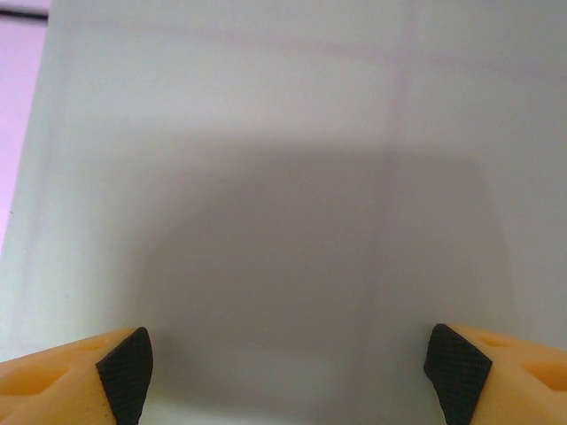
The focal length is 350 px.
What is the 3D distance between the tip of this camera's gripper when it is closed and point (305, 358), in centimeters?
0.6

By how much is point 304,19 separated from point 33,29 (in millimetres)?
84

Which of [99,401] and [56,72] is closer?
[99,401]

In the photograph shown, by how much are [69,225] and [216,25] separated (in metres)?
0.07

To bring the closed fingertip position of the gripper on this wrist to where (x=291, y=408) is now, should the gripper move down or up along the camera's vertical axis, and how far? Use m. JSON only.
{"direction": "down", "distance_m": 0.018}

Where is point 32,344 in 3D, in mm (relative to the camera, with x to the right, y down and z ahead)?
(-74, 38, 102)

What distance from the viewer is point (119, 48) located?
105 millimetres

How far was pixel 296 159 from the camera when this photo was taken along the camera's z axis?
9.8cm

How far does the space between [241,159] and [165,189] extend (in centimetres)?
2.4

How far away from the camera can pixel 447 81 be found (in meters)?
0.10

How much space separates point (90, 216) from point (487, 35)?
124mm

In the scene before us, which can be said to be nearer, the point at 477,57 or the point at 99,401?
the point at 99,401

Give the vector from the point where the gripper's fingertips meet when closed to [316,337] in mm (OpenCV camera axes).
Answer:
(7, -1, 3)

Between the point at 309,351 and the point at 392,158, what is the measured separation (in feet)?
0.19

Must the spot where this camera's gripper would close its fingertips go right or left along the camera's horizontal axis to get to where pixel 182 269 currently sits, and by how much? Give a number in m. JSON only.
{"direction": "left", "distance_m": 0.031}

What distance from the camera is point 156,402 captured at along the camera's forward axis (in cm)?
9.8

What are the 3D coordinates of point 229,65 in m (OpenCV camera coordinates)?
(-0.016, -0.044, 0.102)

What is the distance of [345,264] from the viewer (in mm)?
96

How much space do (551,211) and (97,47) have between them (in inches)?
5.42

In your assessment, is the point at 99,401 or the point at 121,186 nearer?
the point at 99,401

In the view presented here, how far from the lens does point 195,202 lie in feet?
0.33

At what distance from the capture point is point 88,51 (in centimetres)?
10.6

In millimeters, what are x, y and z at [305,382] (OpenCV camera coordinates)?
(6, 46, 95)

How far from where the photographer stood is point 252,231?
0.10 m

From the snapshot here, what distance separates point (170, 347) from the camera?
9.9 centimetres
